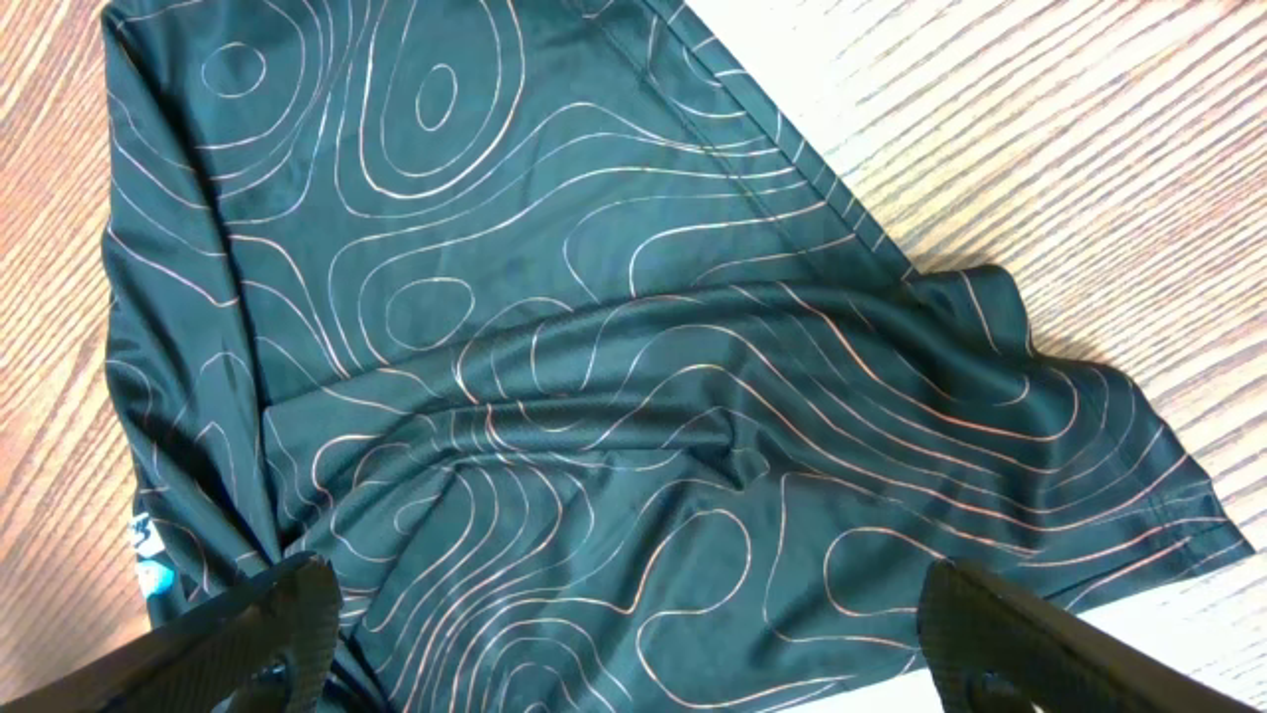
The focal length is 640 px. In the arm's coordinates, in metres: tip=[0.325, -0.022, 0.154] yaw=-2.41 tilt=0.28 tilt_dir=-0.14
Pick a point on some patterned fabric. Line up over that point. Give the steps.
Patterned fabric: at (543, 359)
Going straight down, the gripper lands at: (705, 357)
Error right in the picture ≈ -0.066 m
Error up in the picture ≈ -0.004 m
Picture right, in the arm's axes = (cos(yaw), sin(yaw)) = (cos(-2.41), sin(-2.41)) = (-0.744, -0.668)
Picture up, in the arm's axes = (-sin(yaw), cos(yaw)) = (0.668, -0.744)
Move = error right · picture right + error up · picture up = -0.066 · (-0.744, -0.668) + (-0.004) · (0.668, -0.744) = (0.046, 0.047) m
Target = tip + move = (0.325, -0.022) + (0.046, 0.047) = (0.371, 0.025) m
Distance to move = √(0.046² + 0.047²) = 0.066 m
Lined up before moving (within 0.02 m)? 0.066 ≥ 0.02, so no
